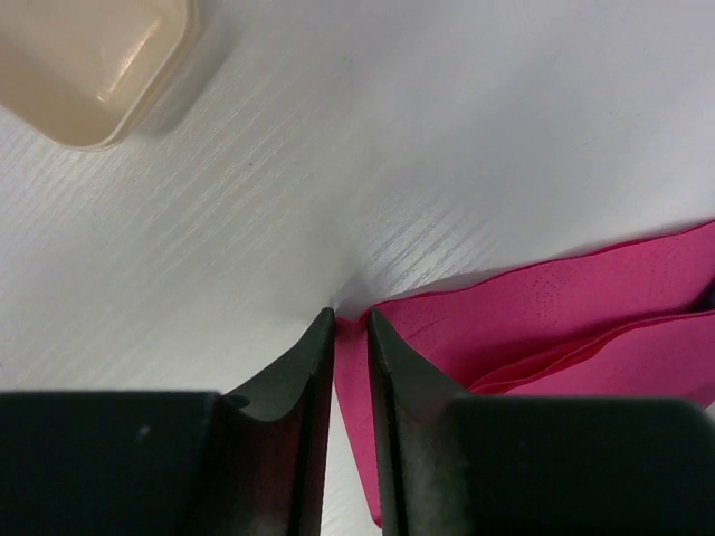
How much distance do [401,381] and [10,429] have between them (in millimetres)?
67

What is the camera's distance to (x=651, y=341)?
16.9cm

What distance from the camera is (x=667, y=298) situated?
0.165 metres

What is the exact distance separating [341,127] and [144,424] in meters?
0.112

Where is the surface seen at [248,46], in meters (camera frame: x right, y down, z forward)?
(-0.030, -0.062, 0.120)

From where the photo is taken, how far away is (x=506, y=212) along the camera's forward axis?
0.480 feet

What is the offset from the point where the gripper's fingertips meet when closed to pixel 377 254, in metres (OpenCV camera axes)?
(0.010, -0.024, -0.002)

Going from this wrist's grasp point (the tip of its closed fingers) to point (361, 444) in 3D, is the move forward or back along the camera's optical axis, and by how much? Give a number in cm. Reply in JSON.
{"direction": "forward", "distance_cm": 2.8}

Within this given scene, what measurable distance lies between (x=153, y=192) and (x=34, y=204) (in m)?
0.035

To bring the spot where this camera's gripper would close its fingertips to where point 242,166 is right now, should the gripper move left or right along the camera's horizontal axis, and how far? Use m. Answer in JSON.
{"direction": "left", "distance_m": 0.031}

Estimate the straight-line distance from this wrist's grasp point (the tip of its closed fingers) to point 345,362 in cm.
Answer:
1.8

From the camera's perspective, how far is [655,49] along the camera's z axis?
0.131 meters

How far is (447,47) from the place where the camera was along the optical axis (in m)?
0.125

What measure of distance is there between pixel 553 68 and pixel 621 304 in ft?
0.295

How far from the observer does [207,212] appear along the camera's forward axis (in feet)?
0.446

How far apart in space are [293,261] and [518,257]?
78 mm

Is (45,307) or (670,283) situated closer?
(45,307)

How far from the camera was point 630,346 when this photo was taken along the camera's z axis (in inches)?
6.61

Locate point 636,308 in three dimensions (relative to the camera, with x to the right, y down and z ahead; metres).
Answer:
(0.105, 0.015, 0.165)

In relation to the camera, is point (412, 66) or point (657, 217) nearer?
point (412, 66)

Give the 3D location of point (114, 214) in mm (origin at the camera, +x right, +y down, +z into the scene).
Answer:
(-74, -17, 133)

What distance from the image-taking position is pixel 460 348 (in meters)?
0.161

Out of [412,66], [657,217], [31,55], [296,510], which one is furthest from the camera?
[657,217]

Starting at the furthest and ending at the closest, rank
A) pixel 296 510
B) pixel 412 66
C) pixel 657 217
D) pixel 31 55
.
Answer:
pixel 657 217 > pixel 412 66 > pixel 31 55 > pixel 296 510

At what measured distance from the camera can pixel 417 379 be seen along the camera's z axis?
0.090m

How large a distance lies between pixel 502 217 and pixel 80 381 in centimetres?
15.7
